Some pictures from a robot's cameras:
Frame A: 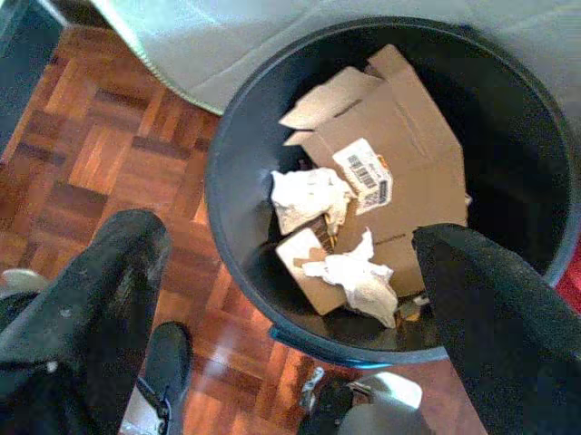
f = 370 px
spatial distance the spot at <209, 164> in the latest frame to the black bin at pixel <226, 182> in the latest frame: 3.2 centimetres
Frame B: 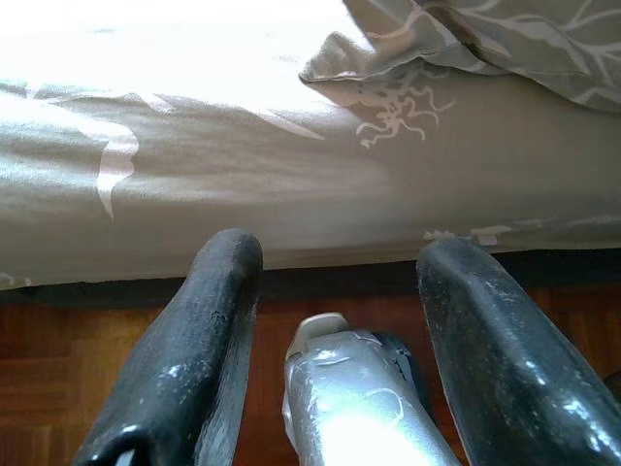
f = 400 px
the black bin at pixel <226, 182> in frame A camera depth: 34.7 centimetres
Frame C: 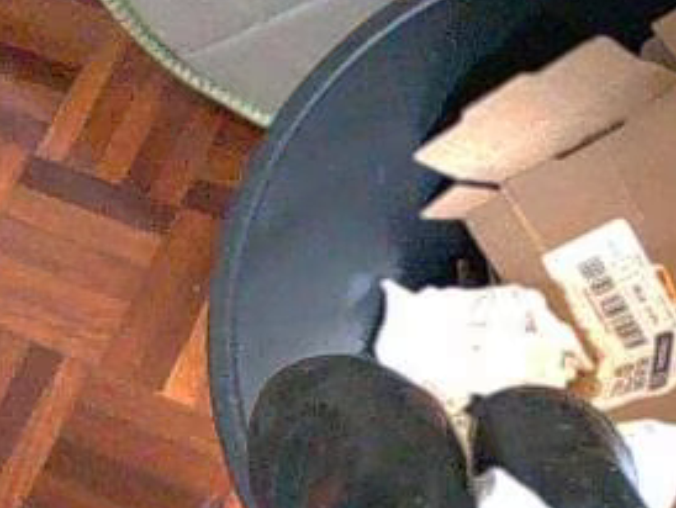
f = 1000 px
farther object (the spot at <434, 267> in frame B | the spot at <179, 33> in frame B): The spot at <179, 33> in frame B
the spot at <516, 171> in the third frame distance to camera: 45.4 centimetres
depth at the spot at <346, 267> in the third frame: 45.3 centimetres
